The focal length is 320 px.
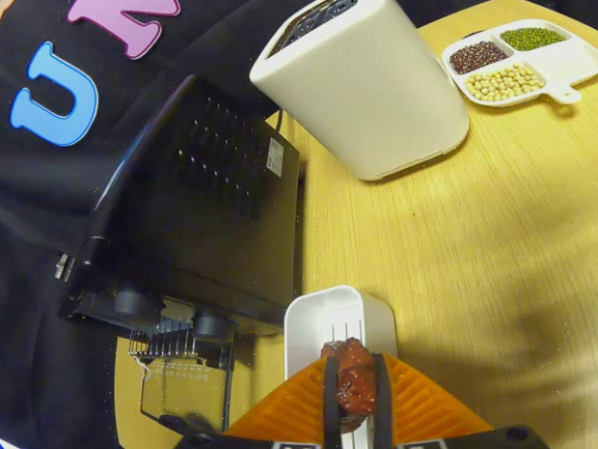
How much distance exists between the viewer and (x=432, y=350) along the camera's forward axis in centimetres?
17.8

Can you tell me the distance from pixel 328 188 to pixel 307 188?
0.034 meters

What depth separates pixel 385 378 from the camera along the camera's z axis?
107mm

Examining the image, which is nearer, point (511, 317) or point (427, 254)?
point (511, 317)

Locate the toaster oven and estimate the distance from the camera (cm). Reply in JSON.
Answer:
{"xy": [208, 210], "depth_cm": 23.9}

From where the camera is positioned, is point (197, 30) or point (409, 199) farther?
point (197, 30)

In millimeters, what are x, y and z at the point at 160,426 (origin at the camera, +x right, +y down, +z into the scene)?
(-244, 361, 370)

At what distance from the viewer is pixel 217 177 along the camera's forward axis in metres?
0.258

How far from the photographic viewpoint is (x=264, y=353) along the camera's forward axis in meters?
0.280

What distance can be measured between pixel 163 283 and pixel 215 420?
8.47 inches

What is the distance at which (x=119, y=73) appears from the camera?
0.571m

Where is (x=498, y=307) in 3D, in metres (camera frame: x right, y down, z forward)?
(0.121, 0.059, 0.160)

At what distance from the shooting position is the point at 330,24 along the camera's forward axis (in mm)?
156

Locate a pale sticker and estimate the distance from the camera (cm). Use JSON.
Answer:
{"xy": [275, 156], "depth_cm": 33.4}

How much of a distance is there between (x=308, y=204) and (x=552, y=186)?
0.241m

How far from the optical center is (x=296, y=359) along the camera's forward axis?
0.212m

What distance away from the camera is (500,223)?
186mm

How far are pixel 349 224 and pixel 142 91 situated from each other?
0.648 metres

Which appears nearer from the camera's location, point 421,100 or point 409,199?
point 421,100

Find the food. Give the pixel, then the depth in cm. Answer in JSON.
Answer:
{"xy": [357, 391], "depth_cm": 10.1}
